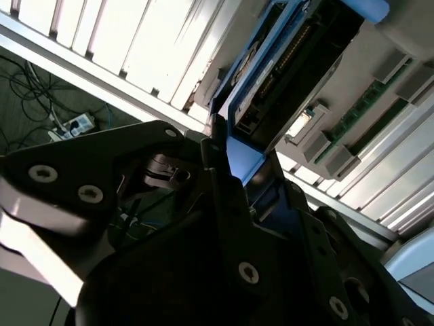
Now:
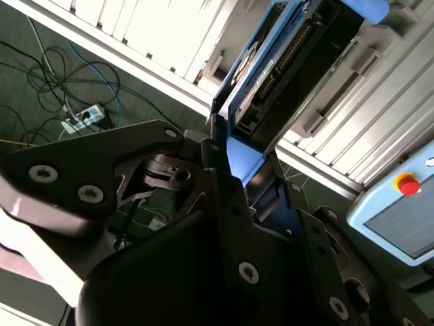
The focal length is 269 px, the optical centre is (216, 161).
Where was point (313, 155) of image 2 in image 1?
[337, 198]
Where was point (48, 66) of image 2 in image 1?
[32, 72]
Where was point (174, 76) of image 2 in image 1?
[157, 101]
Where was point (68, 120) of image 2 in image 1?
[55, 130]
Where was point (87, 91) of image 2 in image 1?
[75, 99]
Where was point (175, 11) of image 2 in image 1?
[155, 15]
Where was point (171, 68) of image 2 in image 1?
[152, 91]
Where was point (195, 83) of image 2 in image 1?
[185, 110]
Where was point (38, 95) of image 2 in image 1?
[22, 103]
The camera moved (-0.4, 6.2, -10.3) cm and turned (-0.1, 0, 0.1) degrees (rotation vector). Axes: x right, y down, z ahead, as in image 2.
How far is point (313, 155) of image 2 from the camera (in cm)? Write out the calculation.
In image 1: (337, 198)
Lens distortion: small
With the camera's turn undone = (337, 198) rotated by (0.1, 0, -0.1) degrees = (337, 197)
Disparity in y = 197 - 155 = 42 px
Pixels from centre = 197 - 161 = 36 px
Depth = (focal length * move down - pixels from centre * move ahead) / disparity = (269 * 6.2 - 36 * (-10.3)) / 42 = (1667.8 - (-370.8)) / 42 = 2038.6 / 42 = 48.5 cm
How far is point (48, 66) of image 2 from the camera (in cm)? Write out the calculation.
In image 1: (32, 72)
Lens distortion: small
With the camera's turn undone = (32, 72) rotated by (0.1, 0, -0.1) degrees = (32, 72)
Disparity in x = 32 - 48 = -16 px
Pixels from centre = 32 - 216 = -184 px
Depth = (focal length * move right - pixels from centre * move ahead) / disparity = (269 * (-0.4) - (-184) * (-10.3)) / (-16) = (-107.6 - 1895.2) / (-16) = -2002.8 / (-16) = 125.2 cm
